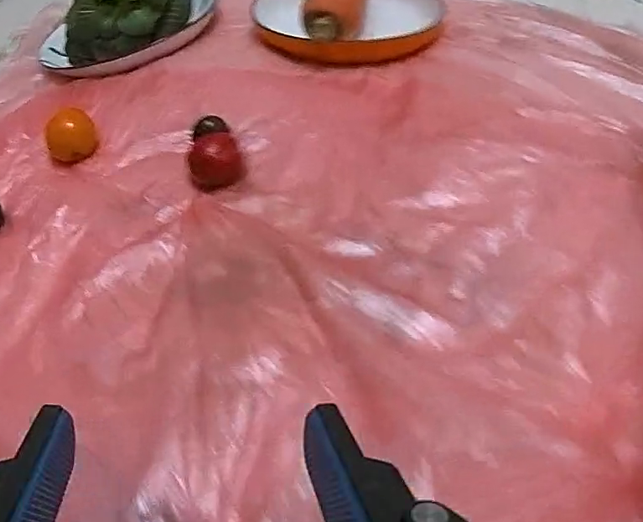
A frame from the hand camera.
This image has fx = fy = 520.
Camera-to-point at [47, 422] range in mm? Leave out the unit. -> 95
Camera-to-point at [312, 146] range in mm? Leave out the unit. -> 314
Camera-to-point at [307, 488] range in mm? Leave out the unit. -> 181
